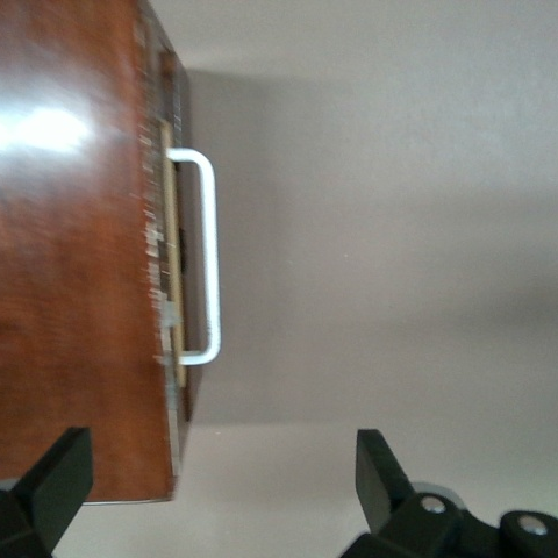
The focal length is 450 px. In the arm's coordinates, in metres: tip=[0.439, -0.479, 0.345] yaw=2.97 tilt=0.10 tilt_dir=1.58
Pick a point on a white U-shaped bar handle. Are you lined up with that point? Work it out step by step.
White U-shaped bar handle: at (180, 156)
Spot straight below the gripper: (237, 280)
Offset right in the picture ≈ -0.036 m
Offset up in the picture ≈ 0.123 m
Picture right, in the arm's axes = (cos(yaw), sin(yaw)) = (cos(2.97), sin(2.97)) = (-0.985, 0.171)
Picture up, in the arm's axes = (-sin(yaw), cos(yaw)) = (-0.171, -0.985)
Move = offset right × picture right + offset up × picture up = -0.036 × (-0.985, 0.171) + 0.123 × (-0.171, -0.985) = (0.014, -0.127) m
Target = tip + move = (0.439, -0.479) + (0.014, -0.127) = (0.453, -0.606) m
Length of the move = √(0.014² + (-0.127)²) = 0.128 m
Lined up (within 0.02 m)? 0.128 ≥ 0.02, so no
